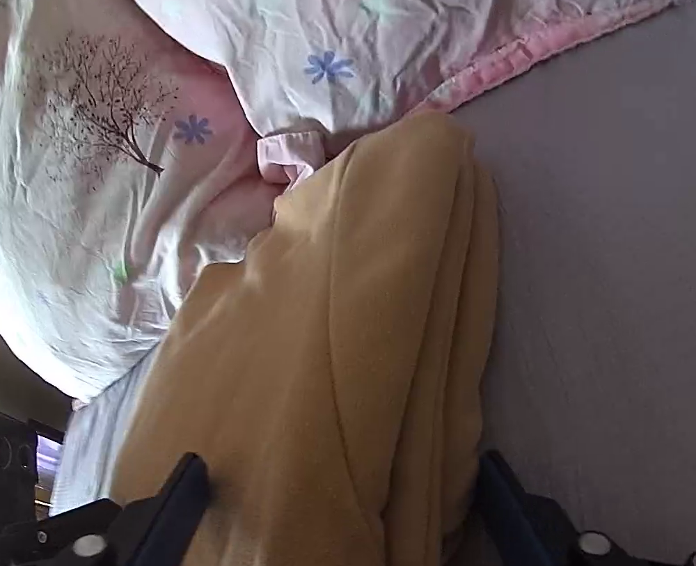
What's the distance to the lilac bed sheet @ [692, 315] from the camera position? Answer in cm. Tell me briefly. Close to 9.6 cm.
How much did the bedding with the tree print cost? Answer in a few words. Can't tell from the photo
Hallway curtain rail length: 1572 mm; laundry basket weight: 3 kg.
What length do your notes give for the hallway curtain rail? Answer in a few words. 1572 mm
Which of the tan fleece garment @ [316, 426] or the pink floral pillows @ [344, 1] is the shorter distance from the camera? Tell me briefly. The tan fleece garment, by the look of it.
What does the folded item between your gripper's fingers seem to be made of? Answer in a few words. Soft fabric, possibly fleece
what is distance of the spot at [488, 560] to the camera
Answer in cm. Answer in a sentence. I'd say 10.2 cm.
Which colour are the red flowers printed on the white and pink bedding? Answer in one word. Blue
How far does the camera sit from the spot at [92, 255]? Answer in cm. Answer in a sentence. It's roughly 32.7 cm from the lens.
